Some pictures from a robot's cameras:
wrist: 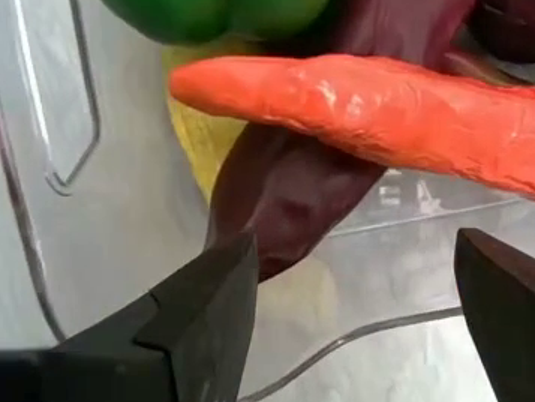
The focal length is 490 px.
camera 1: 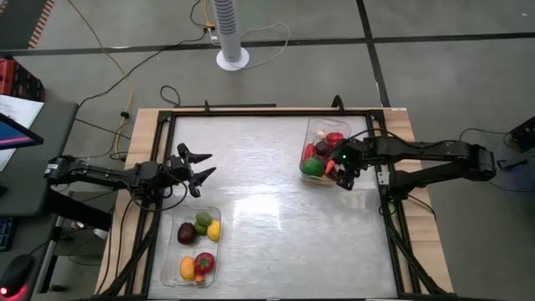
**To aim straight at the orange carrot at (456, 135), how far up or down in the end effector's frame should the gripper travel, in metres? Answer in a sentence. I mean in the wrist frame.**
In the gripper's frame, the orange carrot at (456, 135) sits relative to its pointing line, up or down, at 0.023 meters up.

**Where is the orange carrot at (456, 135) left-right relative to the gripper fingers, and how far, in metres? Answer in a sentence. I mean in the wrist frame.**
The TCP must translate sideways to align with the orange carrot at (456, 135), by 0.024 meters right.

